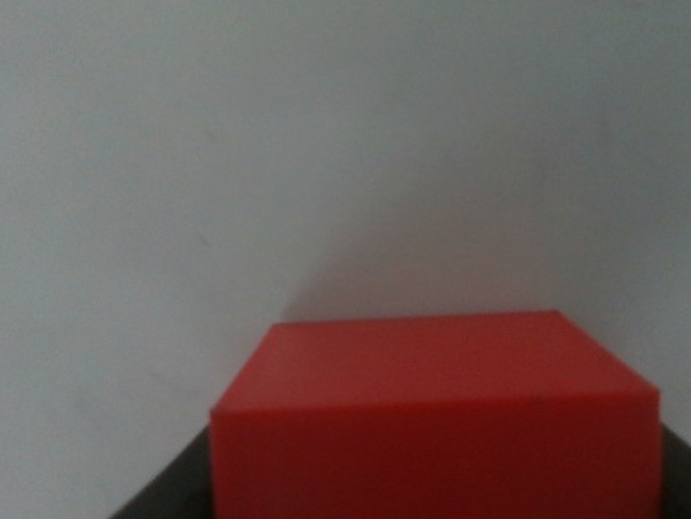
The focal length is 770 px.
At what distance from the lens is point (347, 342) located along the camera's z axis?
4.81 inches

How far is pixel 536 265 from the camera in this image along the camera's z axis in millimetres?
136

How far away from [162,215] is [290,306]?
2.7 centimetres

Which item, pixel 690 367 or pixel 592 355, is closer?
pixel 592 355

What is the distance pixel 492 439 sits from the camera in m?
0.09

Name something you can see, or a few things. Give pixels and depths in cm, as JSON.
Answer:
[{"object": "red cube", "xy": [437, 449], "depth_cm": 8.9}]

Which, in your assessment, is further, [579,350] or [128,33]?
[128,33]

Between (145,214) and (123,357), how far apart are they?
0.03 metres

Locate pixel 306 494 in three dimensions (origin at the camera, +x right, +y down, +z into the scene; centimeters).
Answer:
(-0.5, 2.7, 9.0)

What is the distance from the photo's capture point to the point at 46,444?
144 mm

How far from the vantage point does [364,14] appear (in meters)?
0.13

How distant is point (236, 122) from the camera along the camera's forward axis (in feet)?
0.44

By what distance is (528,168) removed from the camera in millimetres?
133

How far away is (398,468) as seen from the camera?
0.294 feet

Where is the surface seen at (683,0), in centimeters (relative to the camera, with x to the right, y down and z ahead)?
(5.7, -4.4, 12.8)

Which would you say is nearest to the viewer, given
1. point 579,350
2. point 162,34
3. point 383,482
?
point 383,482

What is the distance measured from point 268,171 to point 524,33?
5.0 cm
